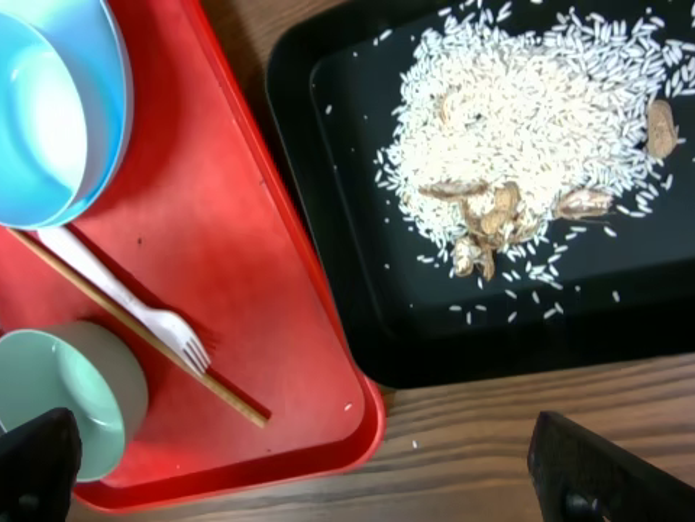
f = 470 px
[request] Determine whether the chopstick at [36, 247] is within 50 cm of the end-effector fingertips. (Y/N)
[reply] Y.
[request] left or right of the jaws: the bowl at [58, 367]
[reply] With respect to the fingers, the bowl at [58, 367] is located on the left.
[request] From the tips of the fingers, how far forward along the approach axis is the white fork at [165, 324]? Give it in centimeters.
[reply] Depth-wise, along the approach, the white fork at [165, 324] lies in front of the fingers by 20.3 cm.
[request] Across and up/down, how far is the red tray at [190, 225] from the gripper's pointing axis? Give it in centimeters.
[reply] Aligning the claw with the red tray at [190, 225] in gripper coordinates takes 7.4 cm to the left and 3.4 cm down.
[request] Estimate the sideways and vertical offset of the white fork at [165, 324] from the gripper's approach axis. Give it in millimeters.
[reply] The sideways and vertical offset from the gripper's axis to the white fork at [165, 324] is 97 mm to the left and 103 mm down.
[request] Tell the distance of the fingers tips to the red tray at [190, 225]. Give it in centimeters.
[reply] The separation between the fingertips and the red tray at [190, 225] measures 22.6 cm.
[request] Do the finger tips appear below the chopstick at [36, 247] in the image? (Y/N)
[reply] Y.
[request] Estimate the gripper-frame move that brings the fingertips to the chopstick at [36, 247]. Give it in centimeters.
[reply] In the end effector's own frame, reaching the chopstick at [36, 247] takes a move of 19.7 cm to the left, 6.2 cm down and 24.1 cm forward.
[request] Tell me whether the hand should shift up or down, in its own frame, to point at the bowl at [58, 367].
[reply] To aim directly at the bowl at [58, 367], the end effector must shift, in its own frame, down.
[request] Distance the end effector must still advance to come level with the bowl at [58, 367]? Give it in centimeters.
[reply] Depth-wise, along the approach, the bowl at [58, 367] lies in front of the fingers by 22.8 cm.
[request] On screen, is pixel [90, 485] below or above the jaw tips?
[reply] Pixel [90, 485] appears below the jaw tips in the frame.
